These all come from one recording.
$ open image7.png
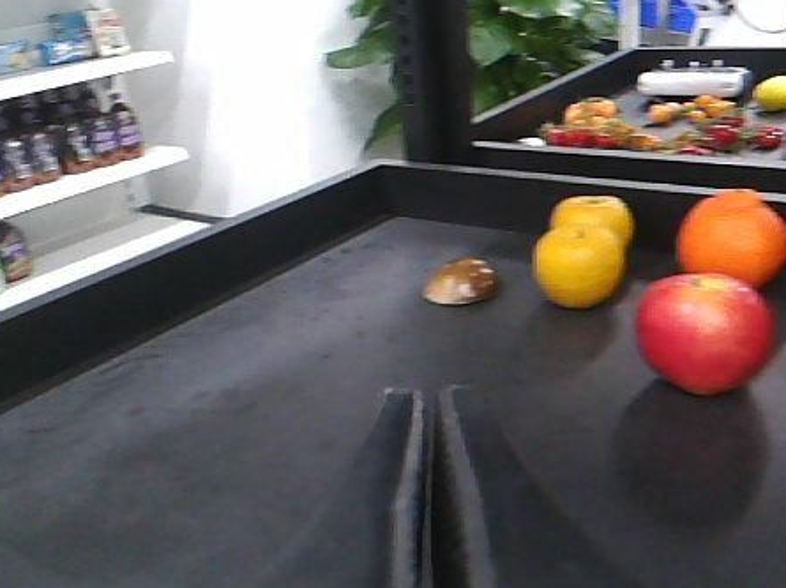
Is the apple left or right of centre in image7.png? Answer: right
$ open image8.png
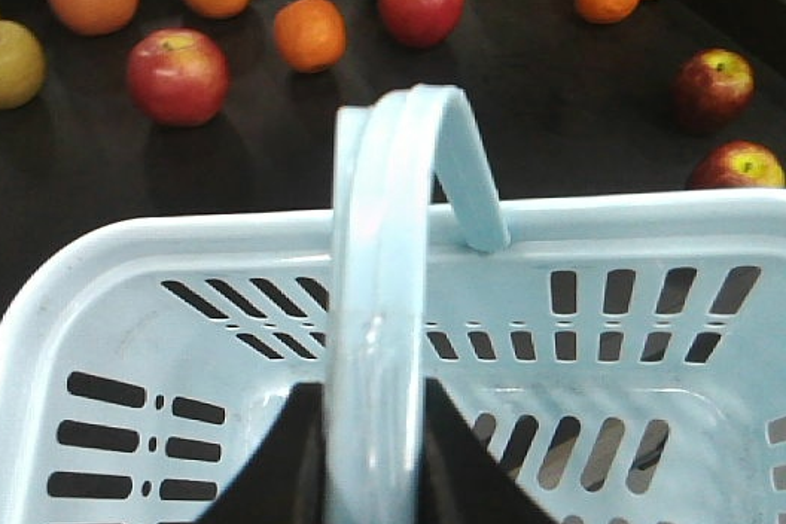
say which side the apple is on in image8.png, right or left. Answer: left
